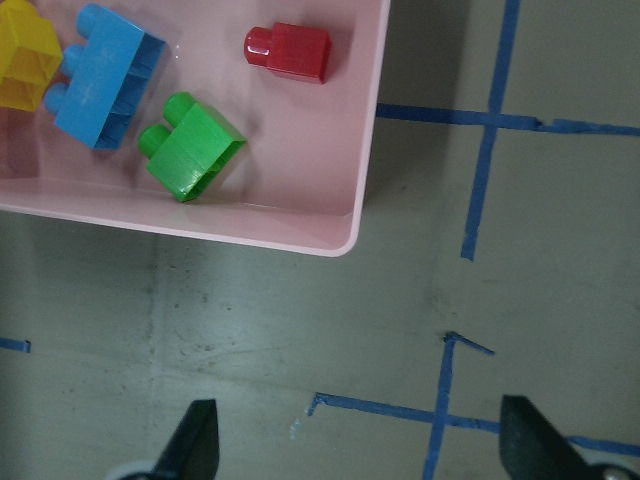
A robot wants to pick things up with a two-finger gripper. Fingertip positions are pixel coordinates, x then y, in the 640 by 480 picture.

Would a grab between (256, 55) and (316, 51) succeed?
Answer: No

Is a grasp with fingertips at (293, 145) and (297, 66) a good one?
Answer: No

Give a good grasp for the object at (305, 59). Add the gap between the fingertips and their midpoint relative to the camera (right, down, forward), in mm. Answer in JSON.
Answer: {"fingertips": [[282, 91], [296, 17]], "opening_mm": 58, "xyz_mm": [-30, -147, 372]}

